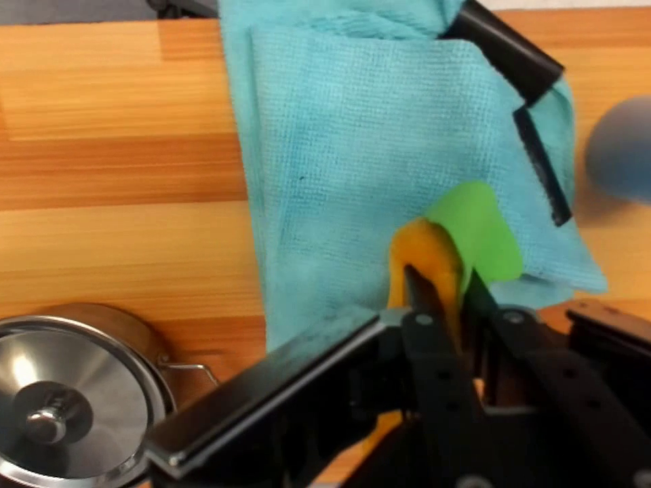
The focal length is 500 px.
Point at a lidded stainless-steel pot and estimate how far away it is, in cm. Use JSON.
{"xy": [64, 379], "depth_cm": 21.8}
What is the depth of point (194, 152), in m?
0.22
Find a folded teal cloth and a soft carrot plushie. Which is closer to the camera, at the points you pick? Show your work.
Folded teal cloth: pixel (362, 135), depth: about 21.2 cm
Soft carrot plushie: pixel (427, 240), depth: about 16.2 cm
Compare the depths: 16.2 < 21.2
Closer: soft carrot plushie
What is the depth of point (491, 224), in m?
0.18
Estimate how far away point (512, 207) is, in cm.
20.7
